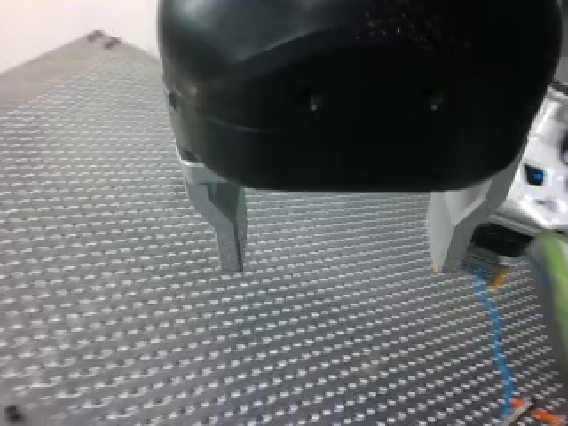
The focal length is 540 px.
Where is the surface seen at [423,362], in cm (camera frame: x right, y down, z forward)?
(14.5, 15.6, 55.4)

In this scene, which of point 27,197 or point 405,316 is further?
point 405,316

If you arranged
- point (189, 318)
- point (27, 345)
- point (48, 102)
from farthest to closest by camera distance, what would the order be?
1. point (48, 102)
2. point (189, 318)
3. point (27, 345)

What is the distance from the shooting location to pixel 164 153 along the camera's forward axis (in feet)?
2.31

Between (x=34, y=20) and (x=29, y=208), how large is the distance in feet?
1.56

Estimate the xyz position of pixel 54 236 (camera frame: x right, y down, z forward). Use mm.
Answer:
(-218, 23, 522)

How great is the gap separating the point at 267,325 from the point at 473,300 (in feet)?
0.97

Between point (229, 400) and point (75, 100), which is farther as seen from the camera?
point (75, 100)

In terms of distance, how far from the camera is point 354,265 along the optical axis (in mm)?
650

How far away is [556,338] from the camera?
0.67 meters

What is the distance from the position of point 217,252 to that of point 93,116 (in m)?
0.28

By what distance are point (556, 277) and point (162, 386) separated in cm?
62.6

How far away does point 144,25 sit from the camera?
937 mm

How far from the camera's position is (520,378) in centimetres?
58.4

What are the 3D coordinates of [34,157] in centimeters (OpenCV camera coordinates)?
(-27.4, -6.1, 60.7)

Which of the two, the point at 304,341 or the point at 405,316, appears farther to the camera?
the point at 405,316

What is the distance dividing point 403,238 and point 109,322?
1.385 ft

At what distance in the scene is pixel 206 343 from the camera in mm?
481

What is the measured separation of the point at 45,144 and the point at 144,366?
1.055 ft

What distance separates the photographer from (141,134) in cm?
72.0

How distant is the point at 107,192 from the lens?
602mm

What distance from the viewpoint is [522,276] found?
770 mm

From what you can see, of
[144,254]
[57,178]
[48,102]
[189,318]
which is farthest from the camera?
[48,102]
